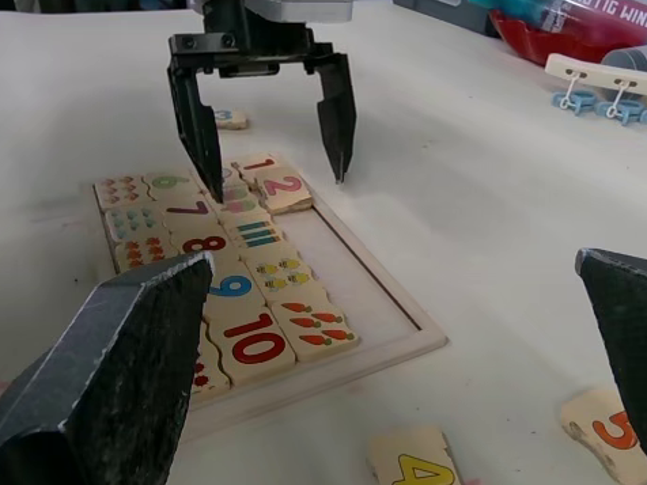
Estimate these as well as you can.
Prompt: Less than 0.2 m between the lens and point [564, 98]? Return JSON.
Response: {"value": false}

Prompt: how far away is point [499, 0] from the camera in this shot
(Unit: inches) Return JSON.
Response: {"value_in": 24.3}

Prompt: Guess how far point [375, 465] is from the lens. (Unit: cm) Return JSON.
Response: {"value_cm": 17.9}

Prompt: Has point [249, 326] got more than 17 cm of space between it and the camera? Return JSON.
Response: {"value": true}

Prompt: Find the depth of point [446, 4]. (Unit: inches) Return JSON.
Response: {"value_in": 29.0}

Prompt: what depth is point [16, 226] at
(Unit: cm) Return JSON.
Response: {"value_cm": 29.1}

